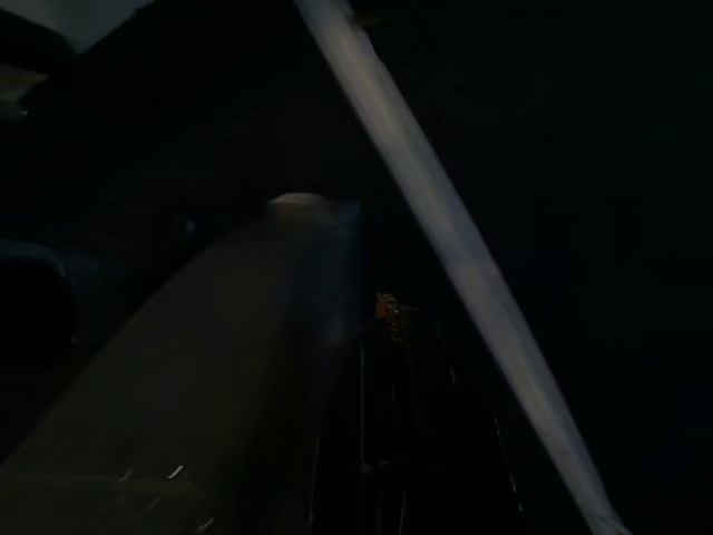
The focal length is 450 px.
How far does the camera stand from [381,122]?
60.2 centimetres

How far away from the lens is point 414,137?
0.60 m

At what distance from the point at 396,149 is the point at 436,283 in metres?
0.19

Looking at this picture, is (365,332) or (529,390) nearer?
(365,332)

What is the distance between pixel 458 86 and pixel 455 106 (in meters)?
0.03

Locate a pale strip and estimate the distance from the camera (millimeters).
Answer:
(446,246), 627 millimeters

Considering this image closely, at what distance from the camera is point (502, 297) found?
2.071 feet

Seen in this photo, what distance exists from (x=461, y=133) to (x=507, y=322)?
0.27 metres

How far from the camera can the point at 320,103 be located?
0.61 metres

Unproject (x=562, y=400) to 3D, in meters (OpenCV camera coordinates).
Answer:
(0.293, 0.202, 0.635)

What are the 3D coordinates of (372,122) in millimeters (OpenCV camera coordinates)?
(23, -183, 603)

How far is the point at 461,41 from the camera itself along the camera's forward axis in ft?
1.88

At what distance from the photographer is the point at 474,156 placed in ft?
1.96

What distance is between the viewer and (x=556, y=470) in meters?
0.65

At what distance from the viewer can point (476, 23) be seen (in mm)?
566

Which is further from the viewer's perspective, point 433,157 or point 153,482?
point 433,157

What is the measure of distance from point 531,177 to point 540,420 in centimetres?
34.5

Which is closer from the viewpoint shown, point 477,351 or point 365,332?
point 365,332
